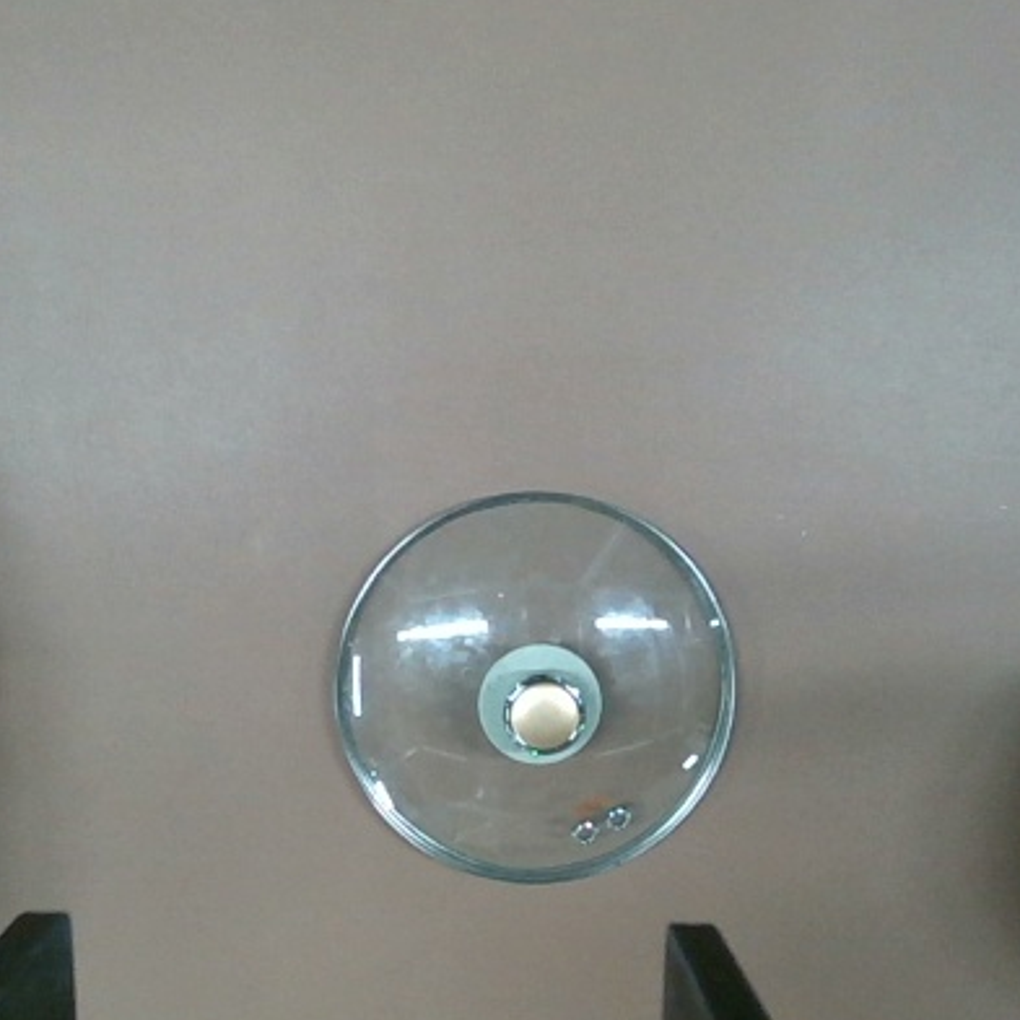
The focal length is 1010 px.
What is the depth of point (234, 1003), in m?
0.641
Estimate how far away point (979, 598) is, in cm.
59.9
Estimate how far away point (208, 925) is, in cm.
63.5
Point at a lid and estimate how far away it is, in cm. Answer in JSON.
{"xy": [538, 665], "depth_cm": 56.6}
